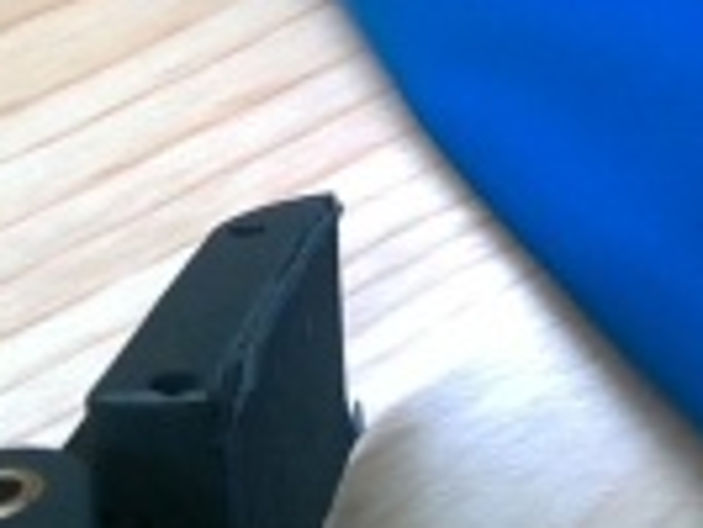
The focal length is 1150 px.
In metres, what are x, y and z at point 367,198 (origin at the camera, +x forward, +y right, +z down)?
(0.129, 0.002, -0.007)

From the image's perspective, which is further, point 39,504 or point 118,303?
point 118,303

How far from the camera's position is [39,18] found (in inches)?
5.97

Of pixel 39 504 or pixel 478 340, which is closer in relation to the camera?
pixel 39 504

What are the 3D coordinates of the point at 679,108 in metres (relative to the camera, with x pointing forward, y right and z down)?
(0.110, 0.032, -0.015)

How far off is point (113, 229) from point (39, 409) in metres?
0.022

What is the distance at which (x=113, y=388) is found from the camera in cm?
7.1

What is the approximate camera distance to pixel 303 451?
86 mm

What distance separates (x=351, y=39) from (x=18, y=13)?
0.044 m

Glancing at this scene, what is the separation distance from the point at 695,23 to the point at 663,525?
0.170 feet

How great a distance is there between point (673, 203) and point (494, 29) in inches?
1.24

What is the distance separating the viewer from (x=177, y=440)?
70 mm

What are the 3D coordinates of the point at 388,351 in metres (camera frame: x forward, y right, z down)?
(0.119, 0.004, 0.009)

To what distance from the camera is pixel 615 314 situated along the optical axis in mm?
103

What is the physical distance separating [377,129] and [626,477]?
0.160ft

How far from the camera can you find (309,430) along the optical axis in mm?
87

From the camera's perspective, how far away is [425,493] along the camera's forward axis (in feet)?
0.362

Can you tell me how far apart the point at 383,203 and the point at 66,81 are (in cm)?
4.5

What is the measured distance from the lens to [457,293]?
4.74 inches

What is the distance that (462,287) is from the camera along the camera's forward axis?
0.120m
